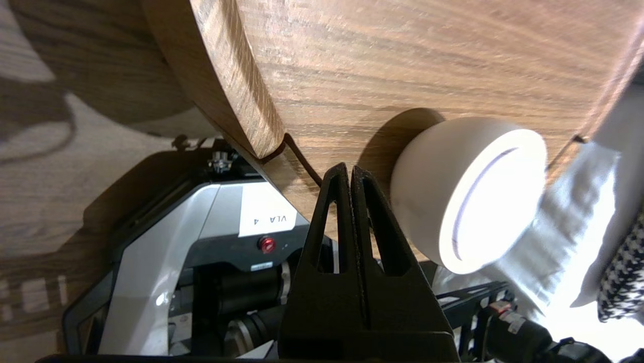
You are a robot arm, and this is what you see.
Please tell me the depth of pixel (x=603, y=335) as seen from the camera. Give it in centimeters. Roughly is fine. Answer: Its depth is about 60 centimeters.
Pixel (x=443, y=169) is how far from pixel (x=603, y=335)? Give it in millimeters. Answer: ~704 millimeters
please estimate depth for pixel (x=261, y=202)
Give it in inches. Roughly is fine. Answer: Pixel (x=261, y=202) sits about 22 inches away.
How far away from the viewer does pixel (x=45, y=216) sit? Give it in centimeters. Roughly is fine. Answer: Roughly 64 centimeters.
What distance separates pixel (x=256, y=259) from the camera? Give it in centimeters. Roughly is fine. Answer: It's 61 centimeters away.
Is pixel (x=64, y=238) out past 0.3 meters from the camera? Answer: Yes
